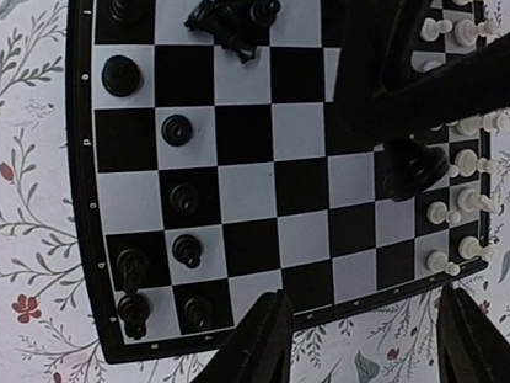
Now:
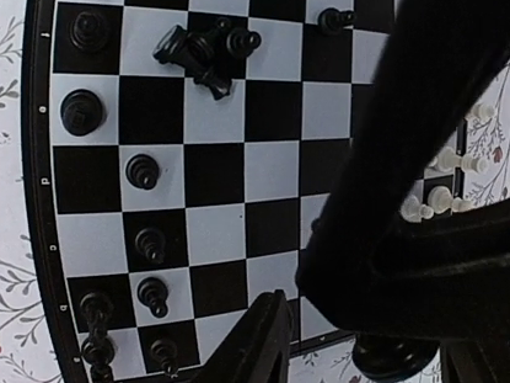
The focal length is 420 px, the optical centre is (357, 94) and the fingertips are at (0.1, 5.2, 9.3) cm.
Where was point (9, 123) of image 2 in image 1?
[54, 95]
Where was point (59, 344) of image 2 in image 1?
[96, 304]
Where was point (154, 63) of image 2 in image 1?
[185, 32]
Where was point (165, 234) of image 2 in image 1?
[198, 190]
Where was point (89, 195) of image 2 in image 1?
[127, 154]
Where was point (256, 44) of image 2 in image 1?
[276, 10]
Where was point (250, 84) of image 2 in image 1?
[274, 50]
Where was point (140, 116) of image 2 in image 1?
[174, 80]
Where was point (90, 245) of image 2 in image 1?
[128, 203]
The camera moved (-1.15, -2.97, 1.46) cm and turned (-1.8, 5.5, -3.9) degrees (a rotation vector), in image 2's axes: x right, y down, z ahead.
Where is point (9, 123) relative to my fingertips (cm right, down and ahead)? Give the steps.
Same point in image 1: (54, 95)
Lens distortion: too large to triangulate
Depth ~ 14.9 cm
Right of the camera ~ -16.3 cm
Down from the camera ~ 1.4 cm
From the fingertips = (right, down, depth) - fingertips = (-16.3, 1.4, 14.9) - (0.1, 5.2, 9.3) = (-16.4, -3.8, 5.6) cm
Between the fingers? no
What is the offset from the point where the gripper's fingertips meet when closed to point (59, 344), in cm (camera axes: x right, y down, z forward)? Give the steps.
Same point in image 1: (96, 304)
Lens distortion: too large to triangulate
Depth ~ 14.4 cm
Right of the camera ~ -14.6 cm
Down from the camera ~ 12.2 cm
From the fingertips = (right, down, depth) - fingertips = (-14.6, 12.2, 14.4) - (0.1, 5.2, 9.3) = (-14.7, 7.0, 5.1) cm
Between the fingers? no
